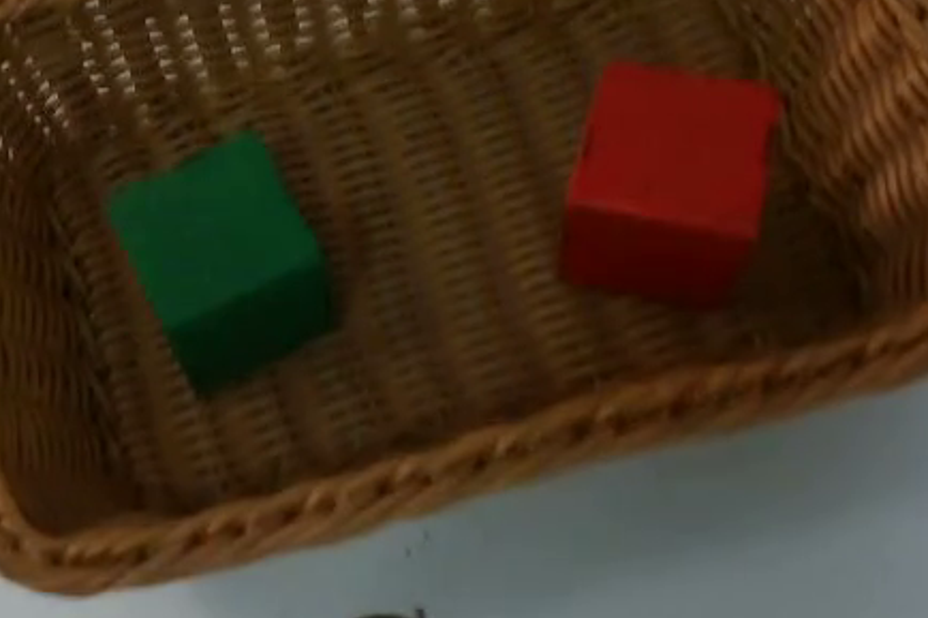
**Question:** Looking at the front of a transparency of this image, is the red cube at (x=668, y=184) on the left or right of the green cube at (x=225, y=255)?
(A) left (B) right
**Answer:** (B)

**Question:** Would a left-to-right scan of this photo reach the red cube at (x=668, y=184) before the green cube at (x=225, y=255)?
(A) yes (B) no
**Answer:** (B)

